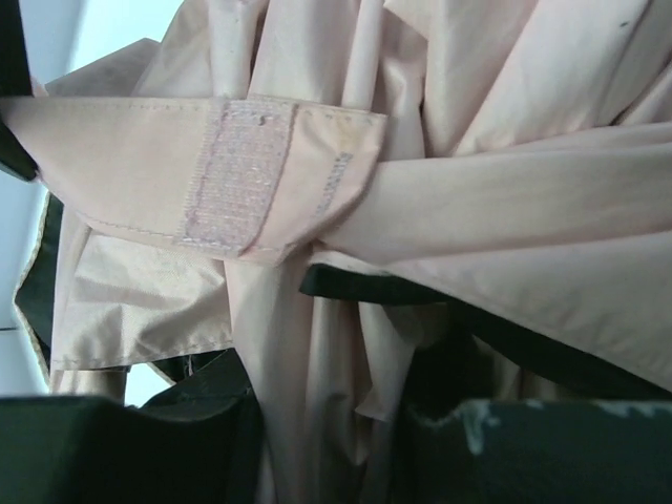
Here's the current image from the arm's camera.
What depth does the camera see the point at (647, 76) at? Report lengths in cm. 7.5cm
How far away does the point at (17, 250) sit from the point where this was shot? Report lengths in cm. 71.0cm
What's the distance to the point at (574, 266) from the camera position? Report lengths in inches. 2.5in
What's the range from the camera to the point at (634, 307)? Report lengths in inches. 2.4in
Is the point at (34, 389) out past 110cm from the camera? no
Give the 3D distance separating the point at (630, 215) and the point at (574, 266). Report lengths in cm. 1.6cm
